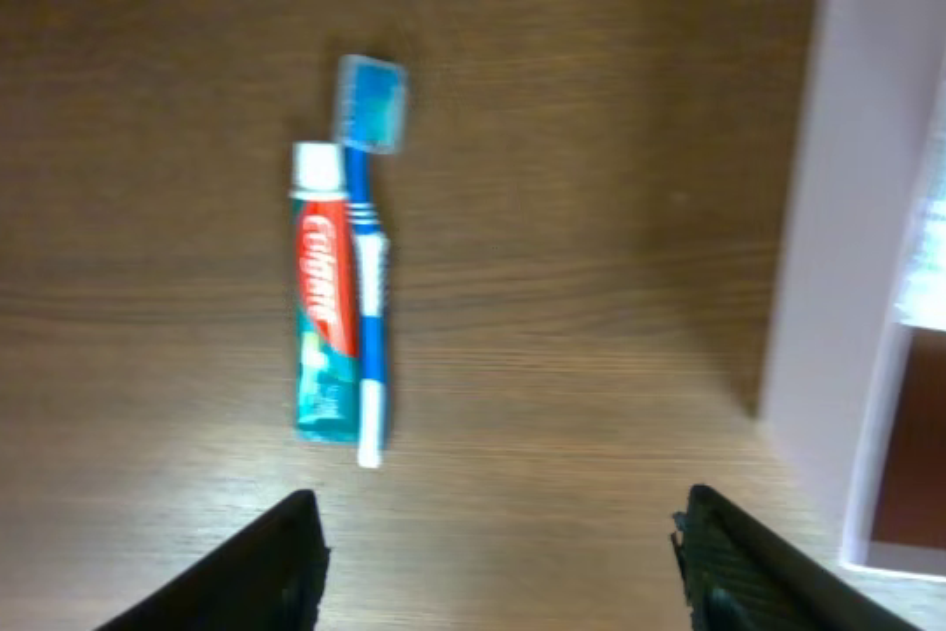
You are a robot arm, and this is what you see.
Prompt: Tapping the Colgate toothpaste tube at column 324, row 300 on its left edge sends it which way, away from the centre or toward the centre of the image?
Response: Toward the centre

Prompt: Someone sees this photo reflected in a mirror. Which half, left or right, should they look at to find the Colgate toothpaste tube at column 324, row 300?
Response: Right

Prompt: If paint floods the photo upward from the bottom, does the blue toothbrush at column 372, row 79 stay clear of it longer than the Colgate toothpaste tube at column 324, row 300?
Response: Yes

